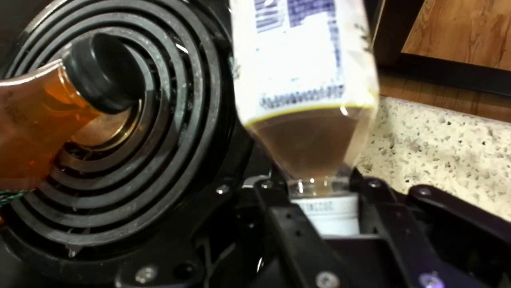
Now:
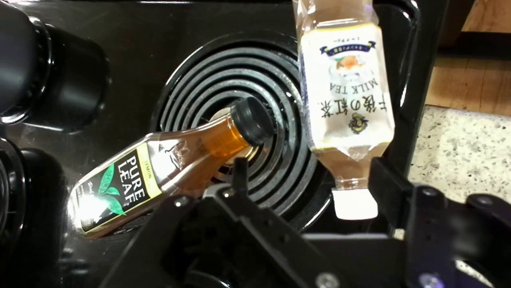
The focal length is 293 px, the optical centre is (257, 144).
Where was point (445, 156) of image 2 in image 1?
[380, 155]
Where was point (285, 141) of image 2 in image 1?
[169, 116]
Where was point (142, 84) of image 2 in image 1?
out of view
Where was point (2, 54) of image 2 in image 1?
out of view
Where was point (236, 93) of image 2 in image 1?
hidden
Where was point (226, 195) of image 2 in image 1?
on the gripper
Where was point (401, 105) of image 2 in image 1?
hidden
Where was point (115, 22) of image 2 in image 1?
out of view
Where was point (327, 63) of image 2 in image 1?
out of view
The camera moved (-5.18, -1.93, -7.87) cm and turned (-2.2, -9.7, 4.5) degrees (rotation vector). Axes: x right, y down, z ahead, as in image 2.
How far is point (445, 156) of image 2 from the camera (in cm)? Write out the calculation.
Same point in image 1: (380, 155)
Lens distortion: small
Without the rotation = (380, 155) rotated by (2.2, 9.7, -4.5) degrees = (443, 132)
Shift in y = 132 - 156 = -24 px
Pixels from centre = 132 - 144 = -12 px
Depth = (focal length × move down - pixels from centre × move ahead) / shift = (293 × (-1.93) - (-12) × (-7.87)) / (-24) = (-565.49 - 94.44) / (-24) = -659.93 / (-24) = 27.5 cm
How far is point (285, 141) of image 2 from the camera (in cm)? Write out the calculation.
Same point in image 1: (169, 116)
Lens distortion: small
Without the rotation = (169, 116) rotated by (2.2, 9.7, -4.5) degrees = (218, 111)
Shift in x = 218 - 285 = -67 px
Pixels from centre = 218 - 257 = -39 px
Depth = (focal length × move right - pixels from centre × move ahead) / shift = (293 × (-5.18) - (-39) × (-7.87)) / (-67) = (-1517.74 - 306.93) / (-67) = -1824.67 / (-67) = 27.2 cm
